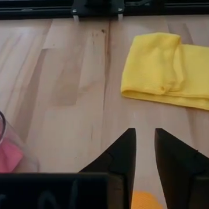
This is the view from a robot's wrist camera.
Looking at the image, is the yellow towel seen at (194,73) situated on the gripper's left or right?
Right

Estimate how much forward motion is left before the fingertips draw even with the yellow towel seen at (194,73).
Approximately 0.233 m

